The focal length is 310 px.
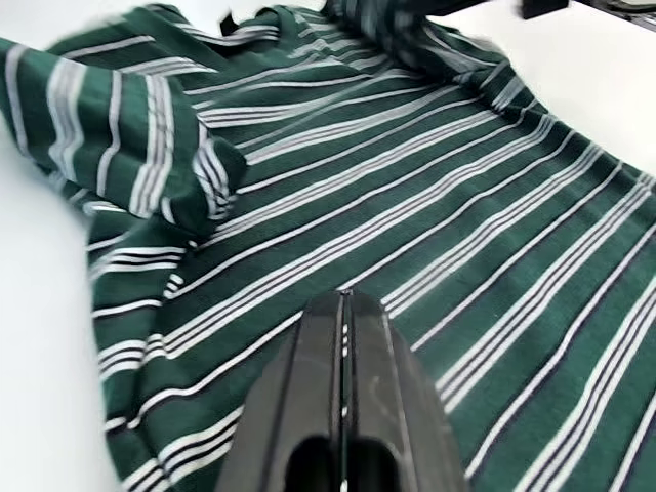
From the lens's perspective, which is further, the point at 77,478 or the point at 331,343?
the point at 77,478

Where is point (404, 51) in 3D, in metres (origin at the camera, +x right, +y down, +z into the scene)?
(0.057, -0.178, 0.257)

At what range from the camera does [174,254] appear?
146mm

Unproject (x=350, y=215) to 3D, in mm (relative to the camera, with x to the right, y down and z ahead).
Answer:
(8, -28, 169)

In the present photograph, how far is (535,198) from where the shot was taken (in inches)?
7.62

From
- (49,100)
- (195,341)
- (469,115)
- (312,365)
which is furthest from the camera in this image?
(469,115)

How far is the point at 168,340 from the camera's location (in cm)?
11.2

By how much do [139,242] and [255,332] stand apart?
3.08 inches

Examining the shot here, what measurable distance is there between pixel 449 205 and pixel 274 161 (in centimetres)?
10.7

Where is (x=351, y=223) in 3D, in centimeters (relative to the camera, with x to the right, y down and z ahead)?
(0.8, -2.3, 16.5)

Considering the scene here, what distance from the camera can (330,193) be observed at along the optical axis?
17.6 centimetres

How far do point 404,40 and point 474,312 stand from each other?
0.231 metres

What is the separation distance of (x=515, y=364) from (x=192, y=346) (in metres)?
0.130

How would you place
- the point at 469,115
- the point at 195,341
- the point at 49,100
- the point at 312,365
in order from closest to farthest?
1. the point at 312,365
2. the point at 195,341
3. the point at 49,100
4. the point at 469,115

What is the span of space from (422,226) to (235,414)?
12.7 centimetres

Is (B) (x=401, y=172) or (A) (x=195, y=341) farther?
(B) (x=401, y=172)

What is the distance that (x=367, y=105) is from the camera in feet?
0.751

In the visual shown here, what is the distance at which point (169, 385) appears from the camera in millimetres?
120

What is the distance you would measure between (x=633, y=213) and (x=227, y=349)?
9.57 inches

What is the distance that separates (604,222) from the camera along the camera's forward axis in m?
0.186

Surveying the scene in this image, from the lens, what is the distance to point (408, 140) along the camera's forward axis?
0.213 m

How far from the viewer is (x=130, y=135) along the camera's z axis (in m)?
0.156
